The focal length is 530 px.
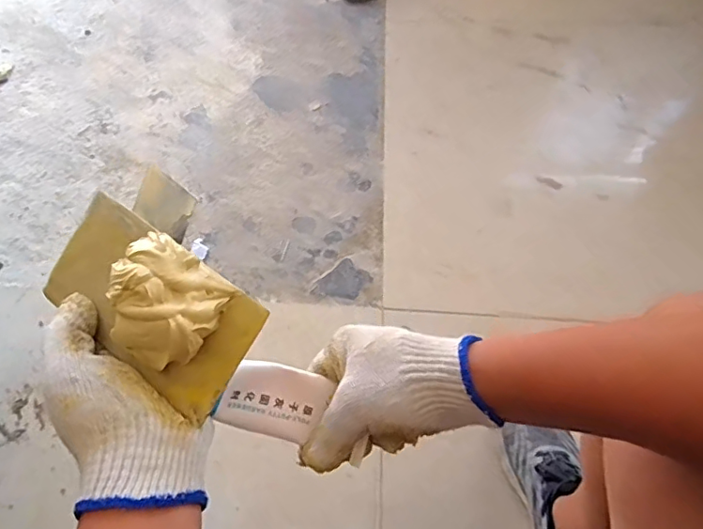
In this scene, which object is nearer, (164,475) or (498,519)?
(164,475)

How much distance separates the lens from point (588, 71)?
122.1cm

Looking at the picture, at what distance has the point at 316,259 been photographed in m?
0.993

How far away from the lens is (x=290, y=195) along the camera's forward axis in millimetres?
1055

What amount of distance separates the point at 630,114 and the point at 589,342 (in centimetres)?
110.4

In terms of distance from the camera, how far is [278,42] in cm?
128.2

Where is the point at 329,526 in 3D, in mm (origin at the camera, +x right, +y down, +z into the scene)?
(-34, 367, 794)

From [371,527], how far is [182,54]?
1108 millimetres

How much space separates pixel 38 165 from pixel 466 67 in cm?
102.7

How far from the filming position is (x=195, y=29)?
130.1cm

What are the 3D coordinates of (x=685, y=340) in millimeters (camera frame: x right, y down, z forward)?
(182, 40, 311)

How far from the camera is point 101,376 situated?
0.314m

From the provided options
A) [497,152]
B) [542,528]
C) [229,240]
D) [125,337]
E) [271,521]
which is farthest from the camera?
[497,152]

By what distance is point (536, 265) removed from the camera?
1068 mm

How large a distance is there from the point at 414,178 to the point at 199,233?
45.4 centimetres

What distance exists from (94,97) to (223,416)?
3.529 ft

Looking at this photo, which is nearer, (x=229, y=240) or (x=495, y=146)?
(x=229, y=240)

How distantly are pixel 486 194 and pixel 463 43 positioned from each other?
0.455 metres

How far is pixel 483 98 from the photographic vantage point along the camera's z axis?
49.09 inches

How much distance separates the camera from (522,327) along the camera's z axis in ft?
2.978

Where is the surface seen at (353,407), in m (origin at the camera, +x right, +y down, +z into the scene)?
(0.000, 0.095, 0.373)

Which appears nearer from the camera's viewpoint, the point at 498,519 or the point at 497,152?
the point at 498,519

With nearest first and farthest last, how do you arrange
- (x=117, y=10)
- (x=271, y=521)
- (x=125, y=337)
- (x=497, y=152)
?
(x=125, y=337) → (x=271, y=521) → (x=497, y=152) → (x=117, y=10)
